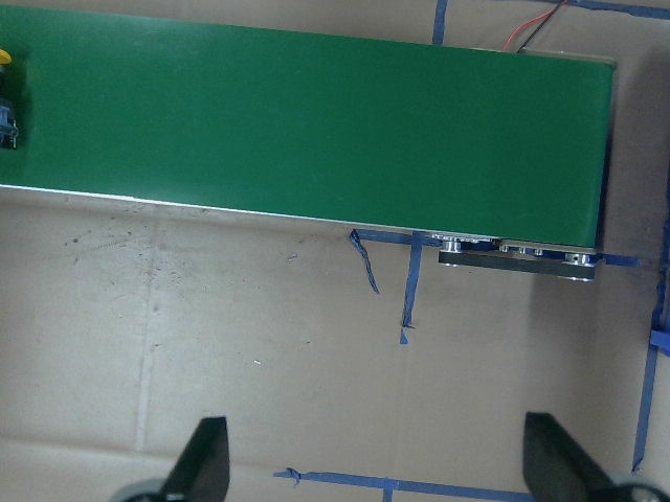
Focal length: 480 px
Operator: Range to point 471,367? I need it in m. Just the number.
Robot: 0.47
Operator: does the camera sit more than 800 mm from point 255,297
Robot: no
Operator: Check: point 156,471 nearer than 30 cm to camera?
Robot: no
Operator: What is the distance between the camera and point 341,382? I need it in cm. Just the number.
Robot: 47
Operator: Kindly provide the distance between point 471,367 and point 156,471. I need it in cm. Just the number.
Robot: 33
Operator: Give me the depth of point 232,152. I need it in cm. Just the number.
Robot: 40
